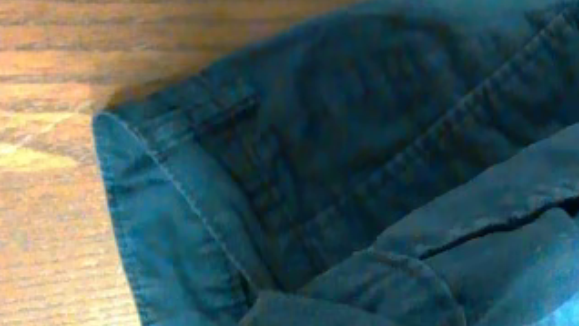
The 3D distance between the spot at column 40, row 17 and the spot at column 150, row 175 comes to 0.074 m.
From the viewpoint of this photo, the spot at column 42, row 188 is 0.247 m away.
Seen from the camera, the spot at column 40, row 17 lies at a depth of 0.253 m.
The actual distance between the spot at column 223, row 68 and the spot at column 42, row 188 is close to 0.082 m.
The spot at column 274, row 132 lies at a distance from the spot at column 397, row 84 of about 0.056 m.
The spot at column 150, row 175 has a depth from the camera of 0.243 m.
